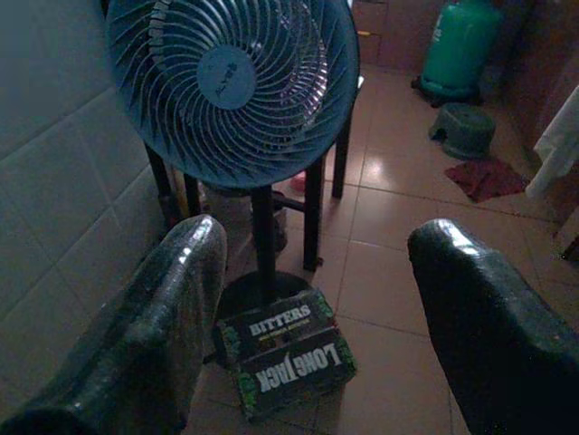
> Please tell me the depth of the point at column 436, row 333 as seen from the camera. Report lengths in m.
0.088
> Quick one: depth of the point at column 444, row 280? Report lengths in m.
0.080
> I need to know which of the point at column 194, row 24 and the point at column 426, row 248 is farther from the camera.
point at column 194, row 24
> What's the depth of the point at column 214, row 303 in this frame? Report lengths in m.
0.093
